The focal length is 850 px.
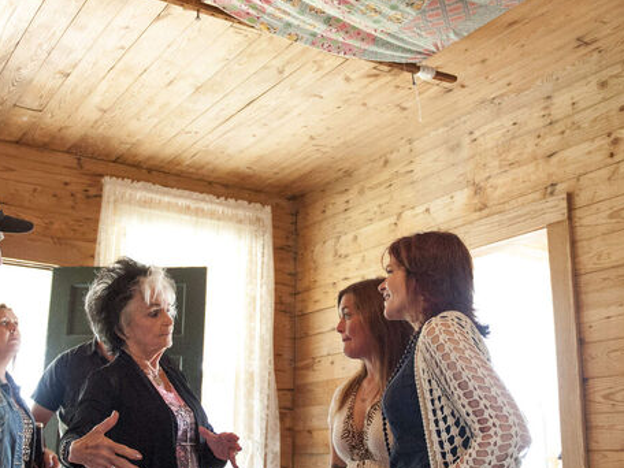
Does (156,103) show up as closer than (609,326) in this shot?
No

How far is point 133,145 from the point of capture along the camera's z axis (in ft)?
16.5

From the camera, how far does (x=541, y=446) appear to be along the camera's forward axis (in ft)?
21.3

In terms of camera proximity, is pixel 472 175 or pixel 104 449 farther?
pixel 472 175

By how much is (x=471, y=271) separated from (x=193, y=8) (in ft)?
5.50

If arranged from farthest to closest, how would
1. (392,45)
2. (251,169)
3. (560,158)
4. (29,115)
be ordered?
(251,169)
(29,115)
(560,158)
(392,45)

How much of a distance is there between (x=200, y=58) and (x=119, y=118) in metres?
0.90

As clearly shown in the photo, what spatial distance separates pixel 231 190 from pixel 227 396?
137 centimetres

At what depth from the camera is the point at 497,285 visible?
656 cm

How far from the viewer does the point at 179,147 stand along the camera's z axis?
5.07 metres

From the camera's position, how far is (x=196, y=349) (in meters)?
4.64

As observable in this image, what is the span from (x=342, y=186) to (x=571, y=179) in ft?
6.33

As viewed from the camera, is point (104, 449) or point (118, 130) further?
point (118, 130)

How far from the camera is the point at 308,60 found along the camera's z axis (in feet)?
12.9

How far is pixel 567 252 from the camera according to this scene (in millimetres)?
3719

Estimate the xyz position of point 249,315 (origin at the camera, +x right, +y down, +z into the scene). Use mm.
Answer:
(-400, 519, 5408)

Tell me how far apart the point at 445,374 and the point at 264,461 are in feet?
12.0

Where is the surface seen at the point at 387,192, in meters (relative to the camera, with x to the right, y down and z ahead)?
(0.45, -0.25, 5.02)

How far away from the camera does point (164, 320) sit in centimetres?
245

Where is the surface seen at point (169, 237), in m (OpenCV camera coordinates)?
(-0.90, 0.02, 5.29)

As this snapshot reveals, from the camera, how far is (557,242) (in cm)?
378

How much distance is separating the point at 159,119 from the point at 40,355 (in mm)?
2674

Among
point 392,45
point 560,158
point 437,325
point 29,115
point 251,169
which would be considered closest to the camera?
point 437,325
